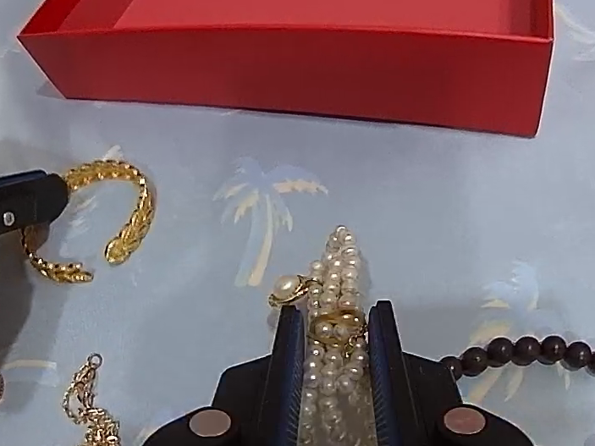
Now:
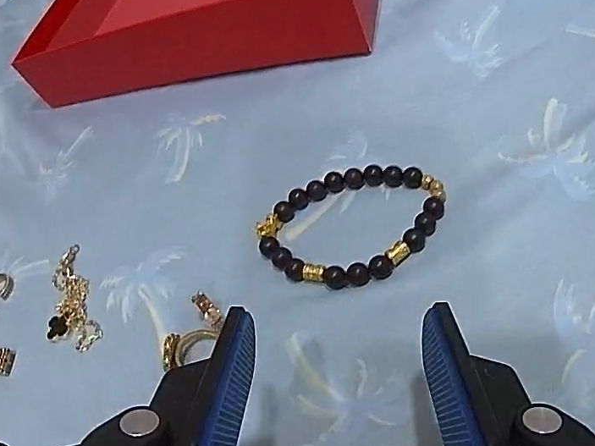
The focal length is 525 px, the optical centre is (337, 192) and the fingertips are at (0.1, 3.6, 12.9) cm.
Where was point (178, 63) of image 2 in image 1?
[254, 85]
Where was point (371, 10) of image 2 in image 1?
[544, 77]
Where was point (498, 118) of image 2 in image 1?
out of view
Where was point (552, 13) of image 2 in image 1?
out of view
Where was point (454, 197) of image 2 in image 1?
out of view
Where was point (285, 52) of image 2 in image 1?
[418, 109]
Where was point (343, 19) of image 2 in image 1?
[515, 89]
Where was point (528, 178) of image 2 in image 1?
out of view
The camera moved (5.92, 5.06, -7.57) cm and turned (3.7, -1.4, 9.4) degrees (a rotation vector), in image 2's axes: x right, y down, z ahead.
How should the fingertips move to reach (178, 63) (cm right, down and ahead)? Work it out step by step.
Same point in image 1: (254, 85)
Lens distortion: too large to triangulate
Depth by eye ≈ 28.4 cm
Right of the camera ≈ -9.1 cm
Down from the camera ≈ -7.4 cm
Offset = (right, down, depth) - fingertips = (-9.1, -7.4, 28.4) - (0.1, 3.6, 12.9) = (-9.2, -11.0, 15.5) cm
Is that point where the fingertips would close? no
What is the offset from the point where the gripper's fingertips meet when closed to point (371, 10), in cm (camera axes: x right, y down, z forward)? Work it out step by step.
Same point in image 1: (544, 77)
Lens distortion: significant, but it mostly cancels in the depth
Without the rotation = (544, 77) rotated by (-3.7, 1.4, -9.4) degrees = (537, 78)
Parallax in x = 537 - 371 = 166 px
Pixels from centre = 537 - 337 = 200 px
Depth = (focal length * move right - pixels from centre * move ahead) / parallax = (525 * 5.92 - 200 * (-7.57)) / 166 = (3108 - (-1514)) / 166 = 4622 / 166 = 27.8 cm
Right of the camera ≈ 1.9 cm
Down from the camera ≈ -10.1 cm
Offset = (right, down, depth) - fingertips = (1.9, -10.1, 27.8) - (0.1, 3.6, 12.9) = (1.8, -13.7, 14.9) cm
Is that point where the fingertips would close? no
